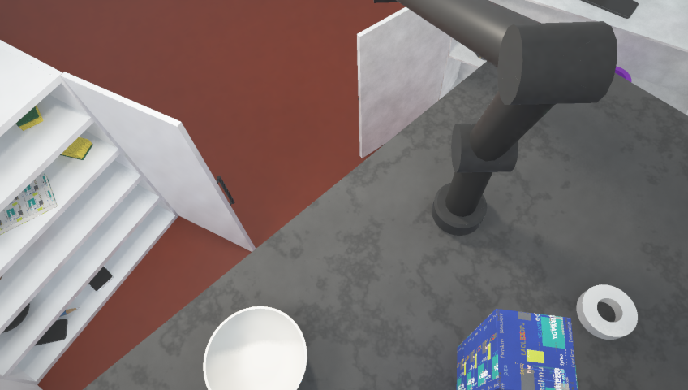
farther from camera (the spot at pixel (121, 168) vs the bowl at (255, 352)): the spot at pixel (121, 168)
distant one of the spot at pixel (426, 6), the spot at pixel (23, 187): the spot at pixel (23, 187)
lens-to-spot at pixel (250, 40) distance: 2163 mm
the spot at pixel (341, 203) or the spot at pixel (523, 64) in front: the spot at pixel (523, 64)
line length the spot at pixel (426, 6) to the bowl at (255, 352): 479 mm
